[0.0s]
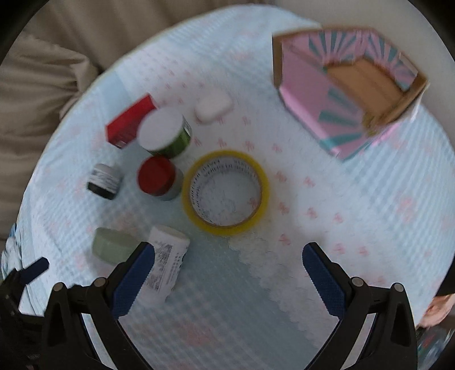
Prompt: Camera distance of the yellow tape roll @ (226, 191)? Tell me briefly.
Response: It's 22.5 centimeters away.

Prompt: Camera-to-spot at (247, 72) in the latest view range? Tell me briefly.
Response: 25.7 centimeters.

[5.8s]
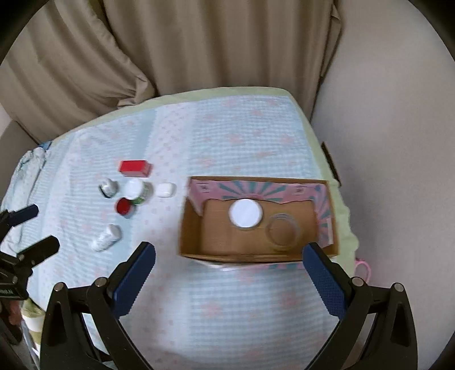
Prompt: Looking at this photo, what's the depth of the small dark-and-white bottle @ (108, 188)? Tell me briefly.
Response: Roughly 45.9 centimeters.

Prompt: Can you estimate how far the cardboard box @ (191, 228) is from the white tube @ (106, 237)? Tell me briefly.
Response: That's roughly 26.3 centimeters.

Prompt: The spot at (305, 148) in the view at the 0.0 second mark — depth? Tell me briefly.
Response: Depth: 21.5 centimeters.

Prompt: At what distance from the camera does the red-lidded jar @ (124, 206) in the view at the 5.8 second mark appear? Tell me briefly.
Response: 43.0 centimeters or so.

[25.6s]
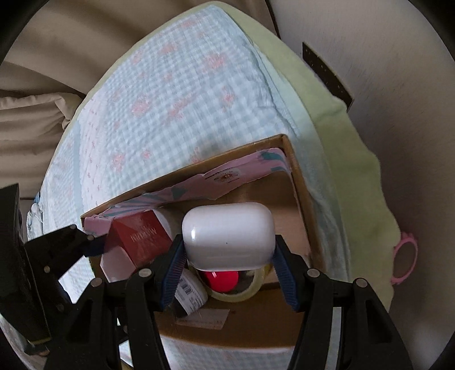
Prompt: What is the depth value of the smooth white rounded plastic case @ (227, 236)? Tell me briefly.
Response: The depth is 9.5 centimeters.

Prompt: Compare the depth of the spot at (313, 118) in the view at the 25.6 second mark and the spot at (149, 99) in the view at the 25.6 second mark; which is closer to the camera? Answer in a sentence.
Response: The closer one is the spot at (313, 118) in the view at the 25.6 second mark.

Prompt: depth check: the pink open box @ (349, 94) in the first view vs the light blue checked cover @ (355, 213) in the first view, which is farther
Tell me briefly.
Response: That would be the light blue checked cover.

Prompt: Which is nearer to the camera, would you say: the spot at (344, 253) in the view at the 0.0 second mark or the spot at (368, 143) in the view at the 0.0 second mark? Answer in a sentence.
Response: The spot at (368, 143) in the view at the 0.0 second mark is closest.

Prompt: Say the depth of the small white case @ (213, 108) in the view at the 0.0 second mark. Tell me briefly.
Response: 24.0 centimeters.

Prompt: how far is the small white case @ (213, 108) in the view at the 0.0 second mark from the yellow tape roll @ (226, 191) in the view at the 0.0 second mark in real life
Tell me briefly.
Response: Straight line: 12.8 centimeters.

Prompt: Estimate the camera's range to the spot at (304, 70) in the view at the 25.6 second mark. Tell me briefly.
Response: It's roughly 20.5 centimeters from the lens.

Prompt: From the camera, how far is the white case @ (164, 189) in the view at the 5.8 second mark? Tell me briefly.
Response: Looks like 46.7 centimeters.

